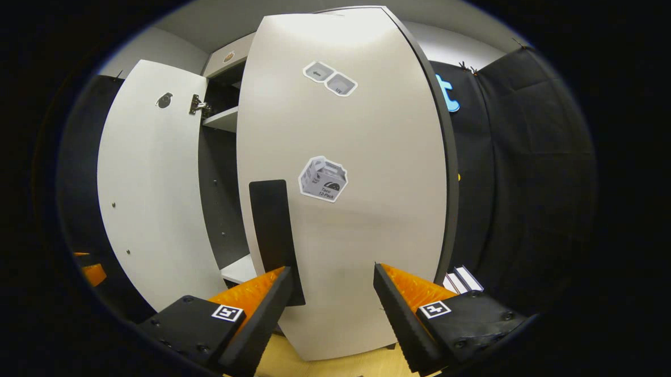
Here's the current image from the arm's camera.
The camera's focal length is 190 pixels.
Q: the depth at the spot at (232,173)? Tell me briefly.
A: Around 466 mm.
Q: Tell which is farther away: the spot at (205,79) or the spot at (460,77). Tell me briefly.
A: It's the spot at (460,77).
Q: Say how much deeper the spot at (428,248) sits than the spot at (451,295). Tell me briefly.
A: Roughly 152 mm.
Q: What is the distance between the camera and the spot at (429,71)? Tell me briefly.
A: Somewhere near 197 mm.
Q: What is the direct line distance between the spot at (428,248) and the spot at (460,77)? Tell me briefly.
A: Just about 1178 mm.
Q: Camera distance of the spot at (337,124)? Tell me briefly.
A: The camera is 223 mm from the spot at (337,124).
Q: what is distance between the spot at (337,124) and the spot at (232,173)
Tell me briefly.
A: ~389 mm
